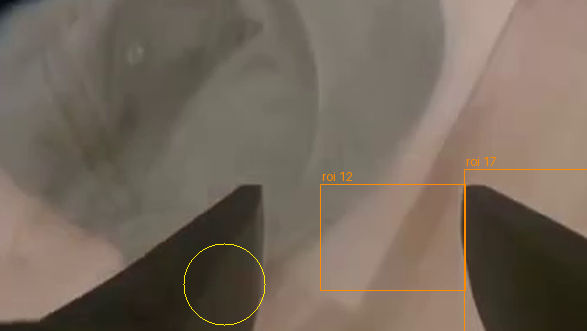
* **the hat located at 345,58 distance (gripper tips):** 122 mm.
